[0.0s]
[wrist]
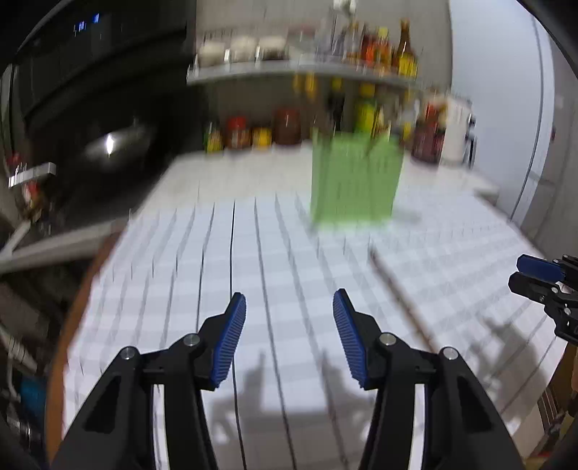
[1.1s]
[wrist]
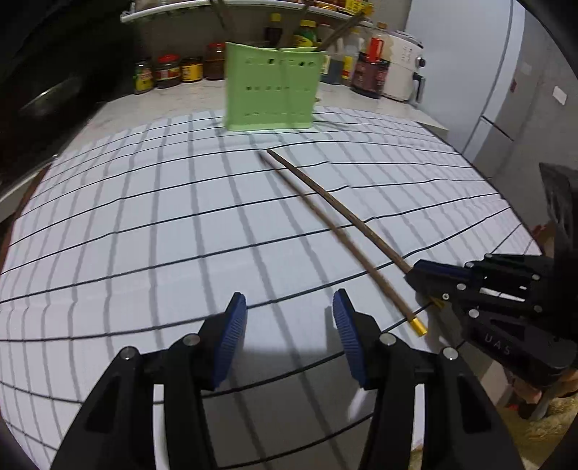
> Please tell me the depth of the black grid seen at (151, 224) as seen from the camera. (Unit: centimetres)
16.8
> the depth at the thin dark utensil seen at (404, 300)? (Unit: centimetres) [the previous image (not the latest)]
23.4
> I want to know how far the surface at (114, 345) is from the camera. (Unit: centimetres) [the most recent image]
10.2
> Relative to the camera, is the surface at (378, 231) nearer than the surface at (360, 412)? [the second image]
No
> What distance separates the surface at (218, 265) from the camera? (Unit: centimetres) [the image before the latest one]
28.3
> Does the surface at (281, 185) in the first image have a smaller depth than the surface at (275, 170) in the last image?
No
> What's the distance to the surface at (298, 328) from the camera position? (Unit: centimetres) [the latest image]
13.4
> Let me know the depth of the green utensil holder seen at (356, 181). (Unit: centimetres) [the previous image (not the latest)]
30.8
